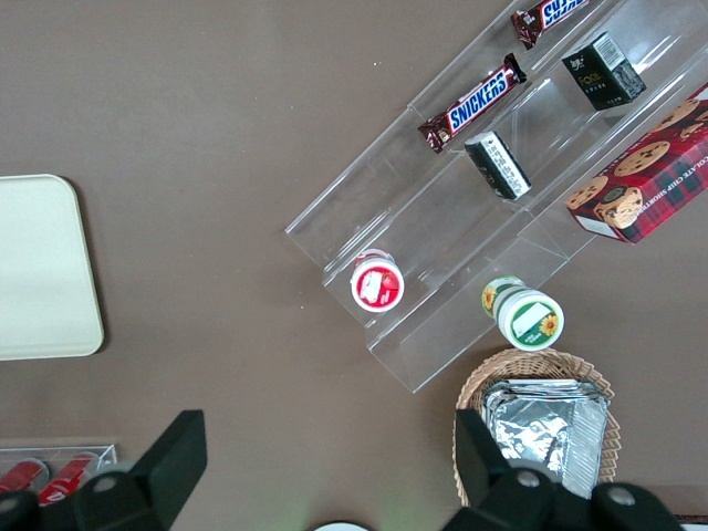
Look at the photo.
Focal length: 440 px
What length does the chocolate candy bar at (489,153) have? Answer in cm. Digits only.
7.1
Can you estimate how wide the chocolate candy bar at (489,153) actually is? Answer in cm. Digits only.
3.2
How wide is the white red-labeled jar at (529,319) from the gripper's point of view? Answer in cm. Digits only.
4.8
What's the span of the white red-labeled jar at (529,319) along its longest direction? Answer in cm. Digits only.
8.6
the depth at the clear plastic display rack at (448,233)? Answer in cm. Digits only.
60.3
